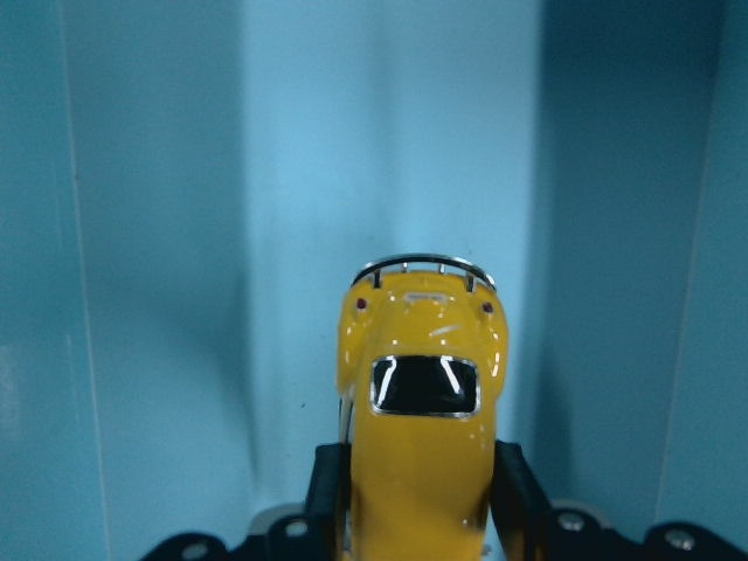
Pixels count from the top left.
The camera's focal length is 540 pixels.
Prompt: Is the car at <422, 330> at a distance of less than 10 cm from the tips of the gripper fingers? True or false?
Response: true

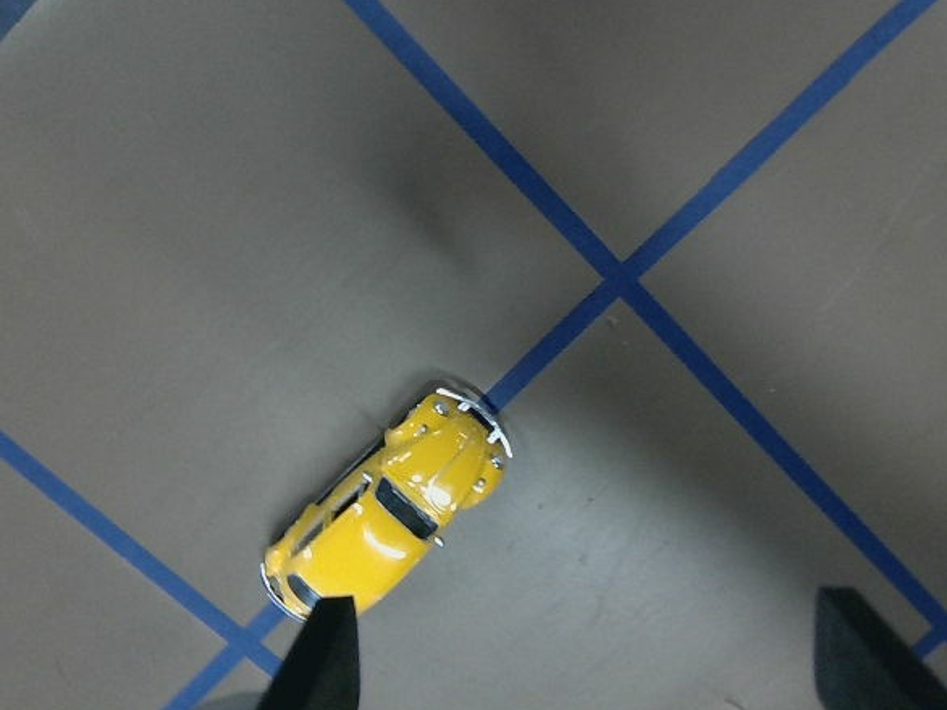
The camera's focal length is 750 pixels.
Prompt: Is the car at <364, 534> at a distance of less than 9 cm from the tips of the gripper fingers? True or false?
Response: false

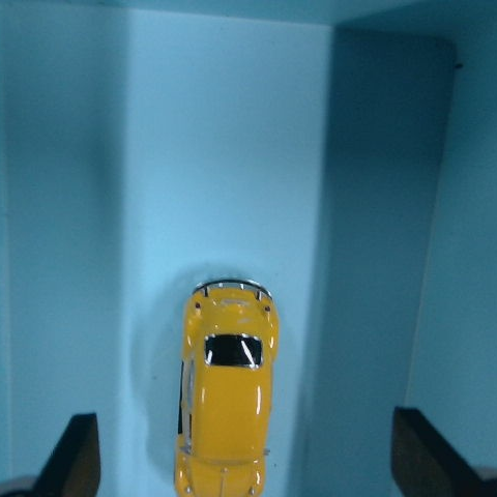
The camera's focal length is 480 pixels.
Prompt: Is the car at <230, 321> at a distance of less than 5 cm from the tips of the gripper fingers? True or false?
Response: false

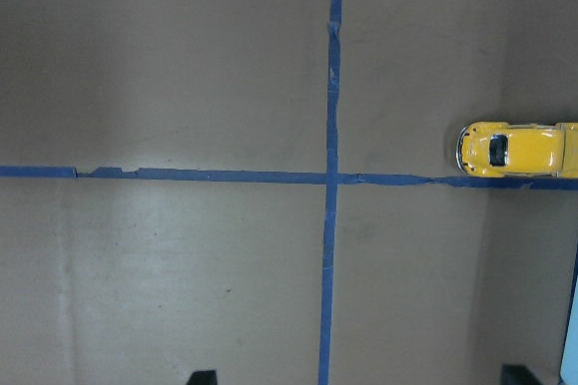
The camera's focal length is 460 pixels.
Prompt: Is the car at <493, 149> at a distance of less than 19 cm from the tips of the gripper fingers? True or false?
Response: false

